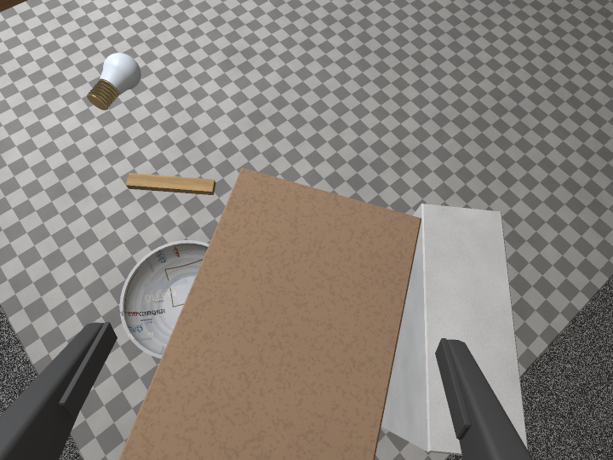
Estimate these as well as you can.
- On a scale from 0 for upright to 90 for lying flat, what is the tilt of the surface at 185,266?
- approx. 56°
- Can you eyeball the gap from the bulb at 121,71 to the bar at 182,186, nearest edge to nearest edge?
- approx. 9.1 cm
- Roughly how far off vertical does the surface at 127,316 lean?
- approx. 18°
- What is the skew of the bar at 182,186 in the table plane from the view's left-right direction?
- approx. 4°
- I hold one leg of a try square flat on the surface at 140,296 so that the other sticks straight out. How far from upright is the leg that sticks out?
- approx. 45°
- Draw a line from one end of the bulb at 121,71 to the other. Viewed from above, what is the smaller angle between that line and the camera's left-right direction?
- approx. 67°
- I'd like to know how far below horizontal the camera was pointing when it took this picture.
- approx. 68°
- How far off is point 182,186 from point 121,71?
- approx. 16.3 cm
